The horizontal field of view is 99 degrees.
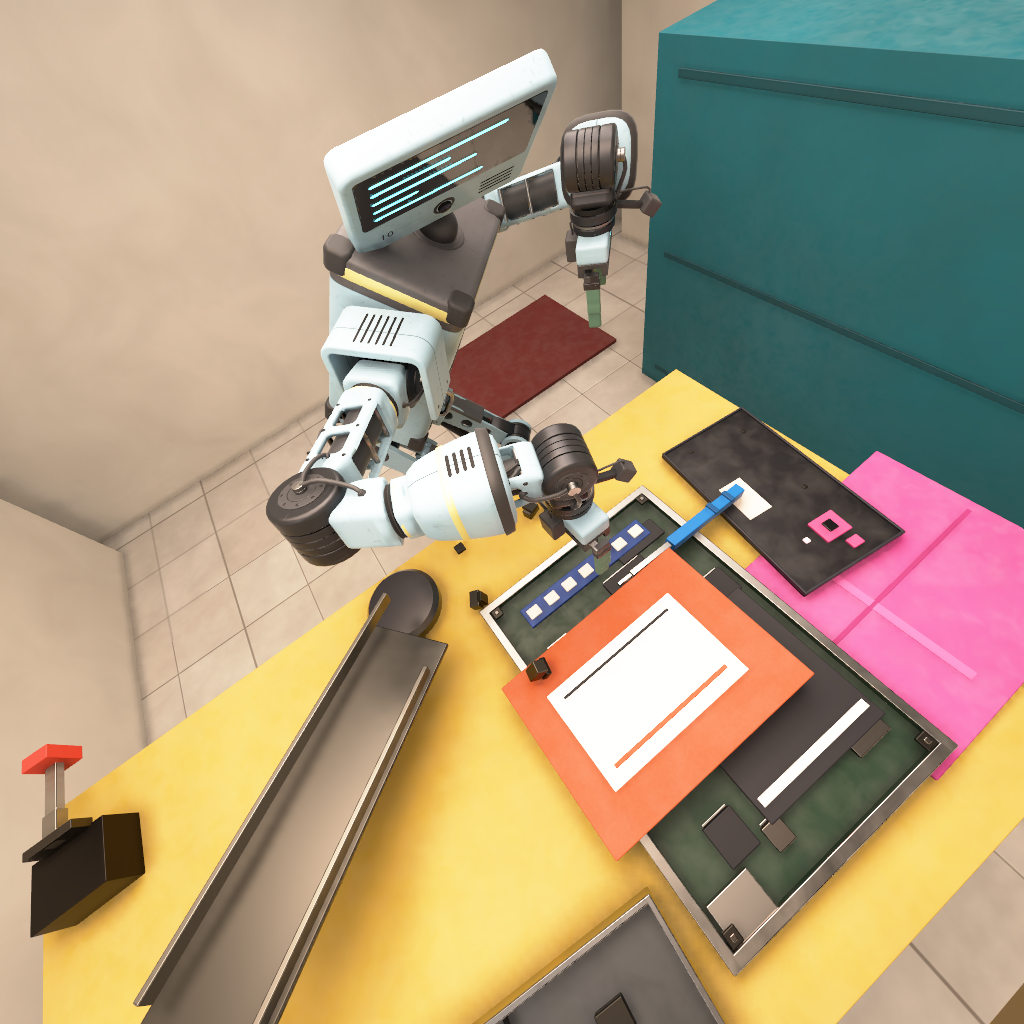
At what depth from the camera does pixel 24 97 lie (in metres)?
1.295

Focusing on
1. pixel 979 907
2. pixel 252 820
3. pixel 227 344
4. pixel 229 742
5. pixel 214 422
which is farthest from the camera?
pixel 214 422

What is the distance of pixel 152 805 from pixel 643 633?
2.957 ft

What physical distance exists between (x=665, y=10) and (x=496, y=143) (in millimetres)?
1998

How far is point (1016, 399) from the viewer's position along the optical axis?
96.4 cm

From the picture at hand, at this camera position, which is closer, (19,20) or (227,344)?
(19,20)

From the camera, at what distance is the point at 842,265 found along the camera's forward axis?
3.575 feet

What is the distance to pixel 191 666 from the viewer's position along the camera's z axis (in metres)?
1.763

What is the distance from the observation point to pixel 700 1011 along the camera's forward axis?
0.502 meters

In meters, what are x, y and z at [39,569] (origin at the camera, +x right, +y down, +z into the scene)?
(-1.849, 0.225, 1.701)

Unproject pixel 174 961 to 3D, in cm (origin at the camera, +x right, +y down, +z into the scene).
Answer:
(-35.2, 46.9, 45.4)

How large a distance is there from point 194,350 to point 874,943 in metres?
2.639

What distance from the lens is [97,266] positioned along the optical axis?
160.6cm

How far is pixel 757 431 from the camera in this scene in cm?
87.3

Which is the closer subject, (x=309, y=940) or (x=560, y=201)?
(x=309, y=940)

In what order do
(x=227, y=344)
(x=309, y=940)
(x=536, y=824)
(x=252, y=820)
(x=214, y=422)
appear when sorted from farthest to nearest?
(x=214, y=422), (x=227, y=344), (x=536, y=824), (x=252, y=820), (x=309, y=940)

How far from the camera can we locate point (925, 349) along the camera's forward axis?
41.35 inches

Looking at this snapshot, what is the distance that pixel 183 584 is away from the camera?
6.541ft

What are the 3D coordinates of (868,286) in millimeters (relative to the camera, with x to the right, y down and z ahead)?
(878, -555, 1070)

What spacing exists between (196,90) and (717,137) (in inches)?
66.93

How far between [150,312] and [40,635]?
1287 mm

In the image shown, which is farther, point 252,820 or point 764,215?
point 764,215

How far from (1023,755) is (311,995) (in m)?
0.992
